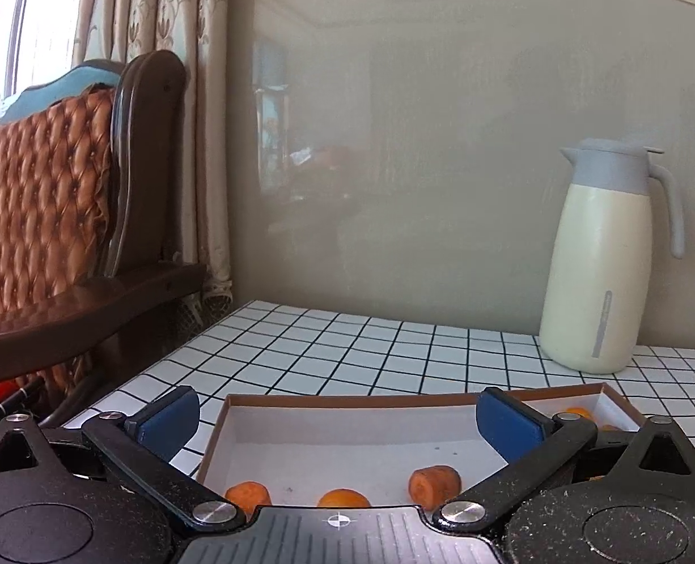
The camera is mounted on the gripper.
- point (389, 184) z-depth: 23.9 in.
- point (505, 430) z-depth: 4.5 in.
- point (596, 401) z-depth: 12.9 in.
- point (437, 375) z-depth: 17.9 in.
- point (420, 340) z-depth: 21.4 in.
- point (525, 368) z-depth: 18.4 in.
